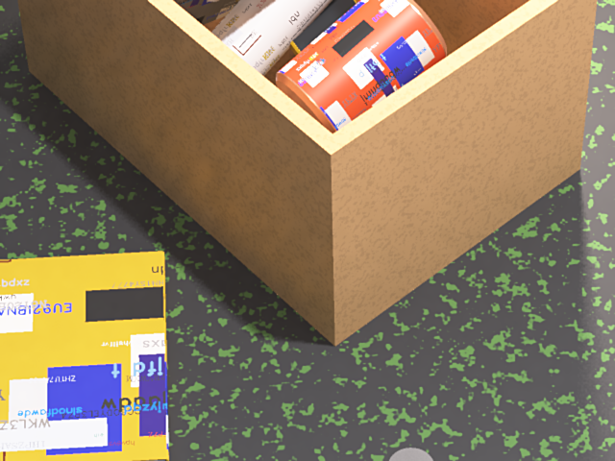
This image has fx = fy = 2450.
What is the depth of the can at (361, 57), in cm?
176.3
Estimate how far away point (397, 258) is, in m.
1.82
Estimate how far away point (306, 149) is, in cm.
168.9
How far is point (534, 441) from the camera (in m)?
1.78
